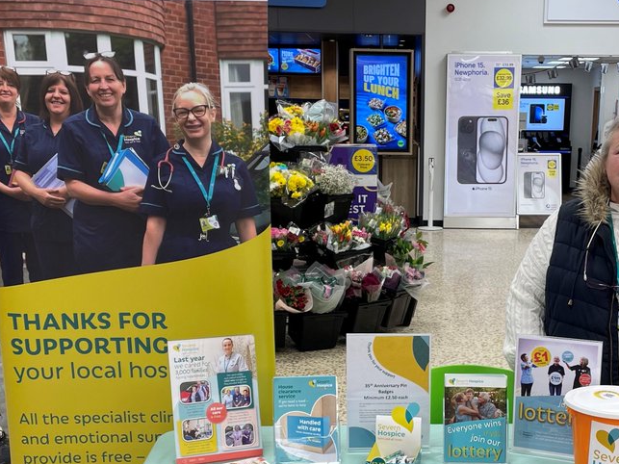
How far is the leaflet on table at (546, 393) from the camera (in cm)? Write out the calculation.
Edge pixels: (559, 338), (559, 457)
True span ≈ 28.2 cm
Apparent span = 457 - 338 = 119 px
Focal length ≈ 740 px
Depth = focal length × true span / apparent span = 740 × 28.2 / 119 = 175.4 cm
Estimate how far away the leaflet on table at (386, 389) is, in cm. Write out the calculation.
Edge pixels: (365, 334), (365, 452)
True span ≈ 27.8 cm
Apparent span = 452 - 334 = 118 px
Depth = focal length × true span / apparent span = 740 × 27.8 / 118 = 174.3 cm
